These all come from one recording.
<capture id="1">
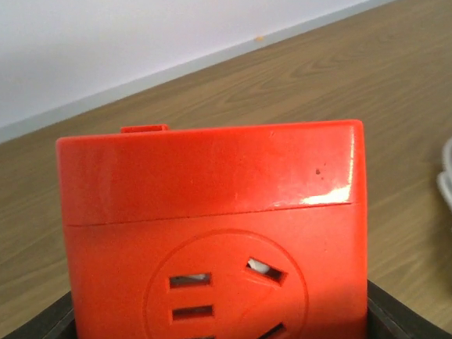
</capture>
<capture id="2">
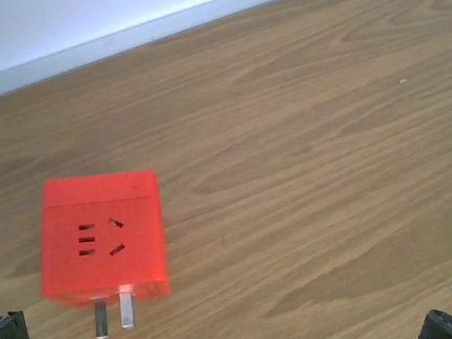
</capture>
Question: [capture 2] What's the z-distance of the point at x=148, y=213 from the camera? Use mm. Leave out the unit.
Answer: 205

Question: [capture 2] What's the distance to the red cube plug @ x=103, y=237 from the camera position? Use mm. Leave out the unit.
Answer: 198

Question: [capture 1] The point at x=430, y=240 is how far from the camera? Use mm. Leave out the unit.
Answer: 282

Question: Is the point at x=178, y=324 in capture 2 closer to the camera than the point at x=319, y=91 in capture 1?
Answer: Yes.

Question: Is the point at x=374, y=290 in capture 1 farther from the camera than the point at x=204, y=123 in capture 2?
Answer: No.

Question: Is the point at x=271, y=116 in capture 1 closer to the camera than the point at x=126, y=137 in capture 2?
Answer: No.

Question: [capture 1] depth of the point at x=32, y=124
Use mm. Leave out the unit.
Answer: 310

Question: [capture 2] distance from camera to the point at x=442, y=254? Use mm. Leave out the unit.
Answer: 274

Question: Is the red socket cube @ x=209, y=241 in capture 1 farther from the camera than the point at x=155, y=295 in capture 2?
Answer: No.

